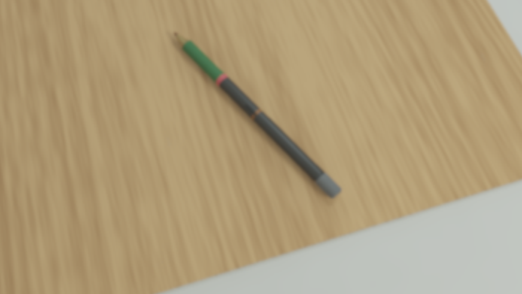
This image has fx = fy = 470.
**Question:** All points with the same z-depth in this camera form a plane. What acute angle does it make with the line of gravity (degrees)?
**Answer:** 68°

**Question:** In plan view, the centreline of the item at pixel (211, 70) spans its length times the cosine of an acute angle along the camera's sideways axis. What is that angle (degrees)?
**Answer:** 46°

